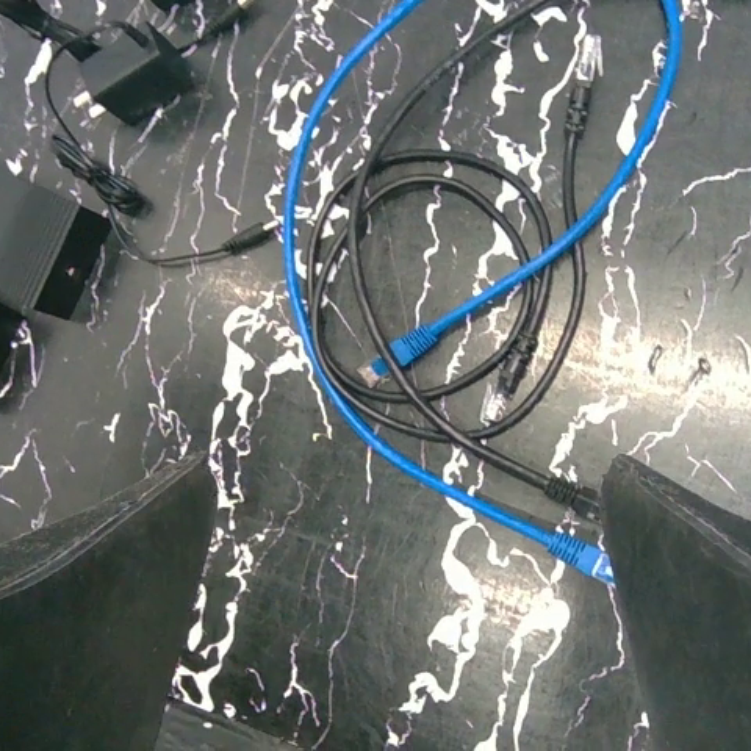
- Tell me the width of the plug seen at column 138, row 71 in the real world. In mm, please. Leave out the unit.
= 54
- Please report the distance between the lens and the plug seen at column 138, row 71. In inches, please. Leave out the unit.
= 14.8
